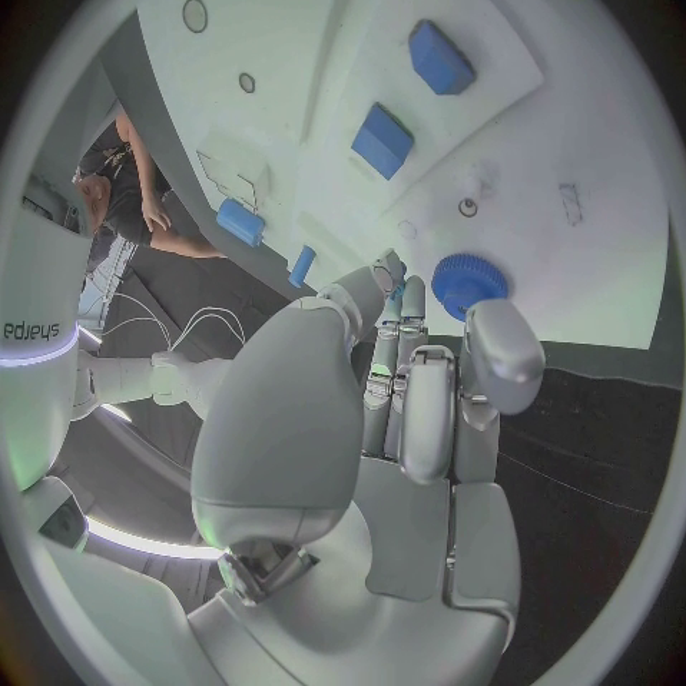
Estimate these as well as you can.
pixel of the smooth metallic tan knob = no smooth metallic tan knob in this image
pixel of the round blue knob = (x=463, y=282)
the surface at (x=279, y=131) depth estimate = 10cm
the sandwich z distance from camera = not in this picture
